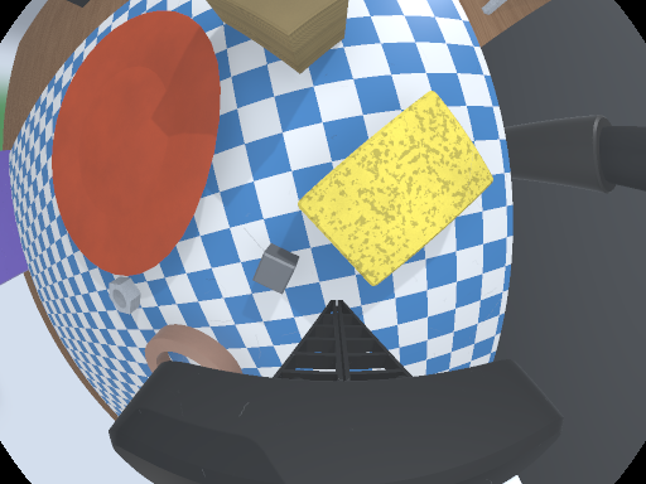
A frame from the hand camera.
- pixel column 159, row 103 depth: 5.0 inches
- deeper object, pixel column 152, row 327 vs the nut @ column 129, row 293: pixel column 152, row 327
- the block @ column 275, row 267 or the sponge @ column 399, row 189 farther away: the block
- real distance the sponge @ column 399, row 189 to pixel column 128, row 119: 8.5 inches
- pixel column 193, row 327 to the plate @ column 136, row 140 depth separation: 2.0 inches
